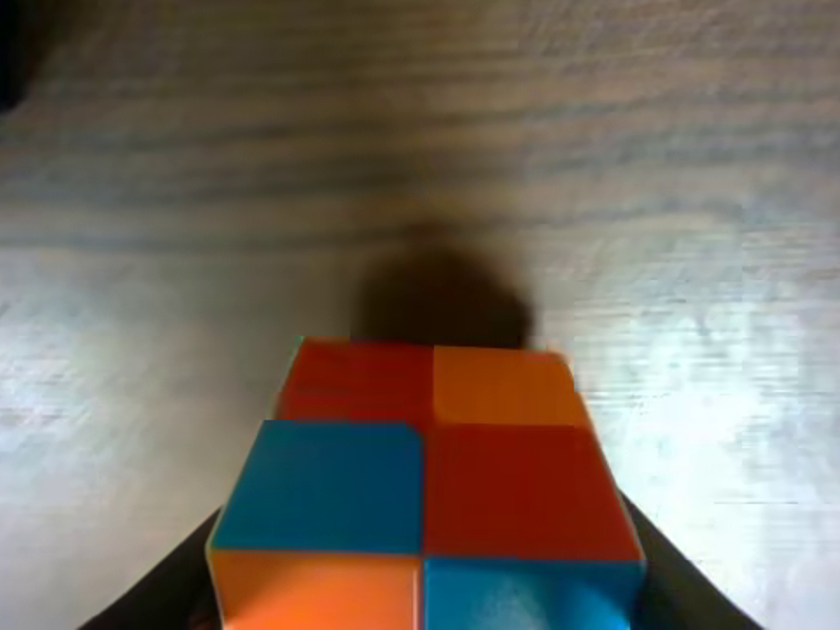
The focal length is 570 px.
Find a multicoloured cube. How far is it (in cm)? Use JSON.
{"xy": [427, 515], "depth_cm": 6.6}
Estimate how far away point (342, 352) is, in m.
0.10
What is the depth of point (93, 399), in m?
0.13
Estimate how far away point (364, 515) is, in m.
0.07
